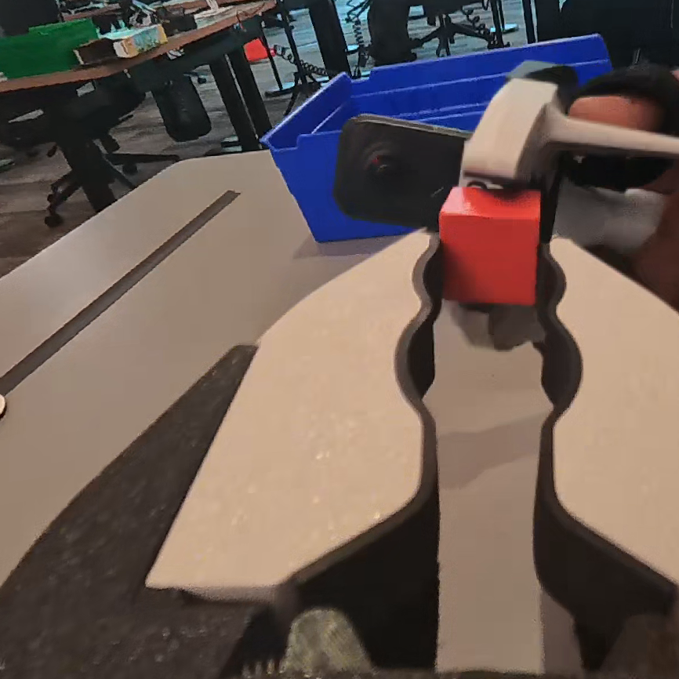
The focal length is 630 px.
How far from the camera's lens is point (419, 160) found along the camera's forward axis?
10.20 inches

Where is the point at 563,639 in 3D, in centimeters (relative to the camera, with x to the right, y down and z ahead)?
(8.5, 11.2, 23.3)

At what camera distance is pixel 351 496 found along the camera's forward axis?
75 mm

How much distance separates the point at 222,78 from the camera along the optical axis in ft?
10.89

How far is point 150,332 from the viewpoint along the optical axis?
539mm

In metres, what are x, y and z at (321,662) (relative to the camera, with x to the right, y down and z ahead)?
(-0.001, 0.028, 0.061)

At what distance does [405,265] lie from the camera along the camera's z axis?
0.11m

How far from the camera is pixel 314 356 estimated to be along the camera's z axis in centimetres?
9.6

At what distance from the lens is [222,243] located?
2.137ft

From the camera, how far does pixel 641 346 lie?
0.09 metres

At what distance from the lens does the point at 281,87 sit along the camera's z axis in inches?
183.82
